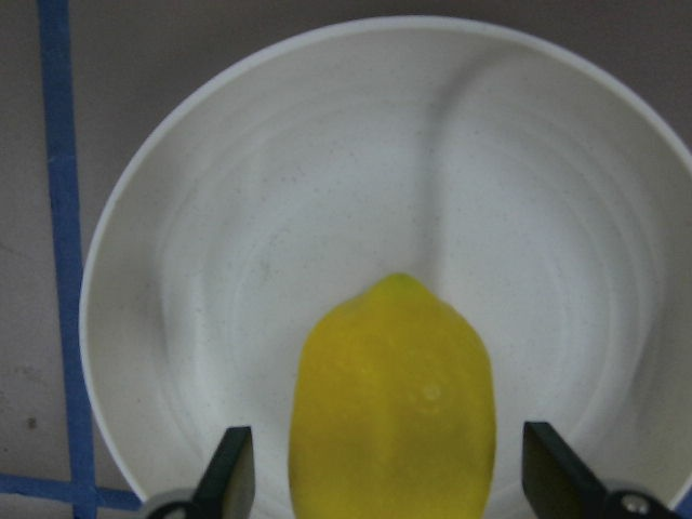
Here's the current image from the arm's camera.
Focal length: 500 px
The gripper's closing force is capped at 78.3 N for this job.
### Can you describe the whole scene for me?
A yellow, lemon-like object sits in a round white bowl, with the dark tips of a gripper on either side of it. The bowl rests on a grey-brown surface marked with strips of blue tape.

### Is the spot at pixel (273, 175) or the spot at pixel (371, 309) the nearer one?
the spot at pixel (371, 309)

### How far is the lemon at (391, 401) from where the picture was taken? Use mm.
119 mm

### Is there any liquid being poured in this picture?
No, none.

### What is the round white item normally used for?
Holding or serving food.

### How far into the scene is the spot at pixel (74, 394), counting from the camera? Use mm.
191 mm

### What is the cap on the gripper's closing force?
The closing force is capped at 78.3 N.

